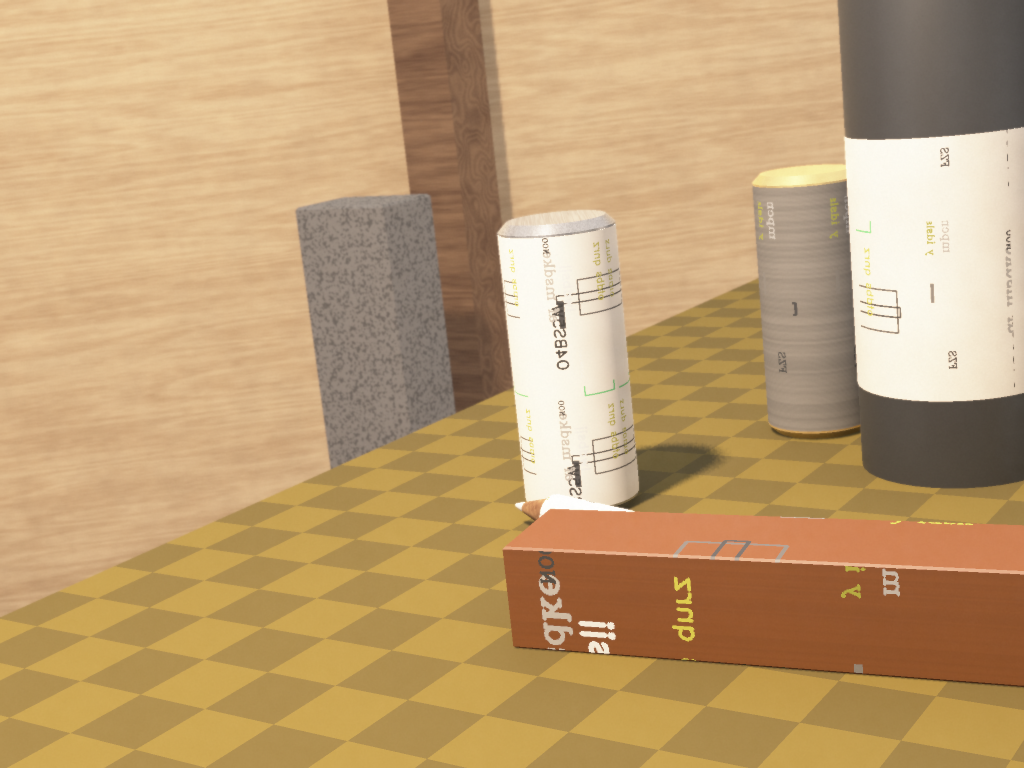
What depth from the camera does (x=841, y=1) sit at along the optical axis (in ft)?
2.158

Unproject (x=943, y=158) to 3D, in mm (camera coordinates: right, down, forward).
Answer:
(182, -95, 634)

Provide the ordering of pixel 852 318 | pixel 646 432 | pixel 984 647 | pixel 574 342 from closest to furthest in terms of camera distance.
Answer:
pixel 984 647
pixel 574 342
pixel 852 318
pixel 646 432

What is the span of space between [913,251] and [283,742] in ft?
1.123

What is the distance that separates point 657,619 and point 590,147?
272.6 cm

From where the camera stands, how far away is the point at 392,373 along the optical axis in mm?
2375

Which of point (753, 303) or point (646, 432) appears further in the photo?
point (753, 303)

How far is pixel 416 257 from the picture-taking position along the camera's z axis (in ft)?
7.801

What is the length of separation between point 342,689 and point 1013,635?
0.224 m

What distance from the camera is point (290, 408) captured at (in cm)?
322.2

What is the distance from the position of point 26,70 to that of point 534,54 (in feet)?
3.369

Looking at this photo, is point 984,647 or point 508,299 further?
point 508,299

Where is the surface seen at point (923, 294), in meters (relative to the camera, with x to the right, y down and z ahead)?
(0.178, -0.039, 0.652)

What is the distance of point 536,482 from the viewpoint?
68.4 cm

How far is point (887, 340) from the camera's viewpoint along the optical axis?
669mm

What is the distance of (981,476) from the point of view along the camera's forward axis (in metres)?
0.664

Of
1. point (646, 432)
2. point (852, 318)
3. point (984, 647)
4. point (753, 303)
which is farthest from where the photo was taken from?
point (753, 303)

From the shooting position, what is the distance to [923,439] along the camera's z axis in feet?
2.192

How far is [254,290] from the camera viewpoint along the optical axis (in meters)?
3.160

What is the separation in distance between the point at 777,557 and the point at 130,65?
276.9 centimetres

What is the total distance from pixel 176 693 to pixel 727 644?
0.643 feet

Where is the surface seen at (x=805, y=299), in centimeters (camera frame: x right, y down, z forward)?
(14.6, -4.2, 74.6)

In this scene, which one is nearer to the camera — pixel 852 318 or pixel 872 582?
pixel 872 582
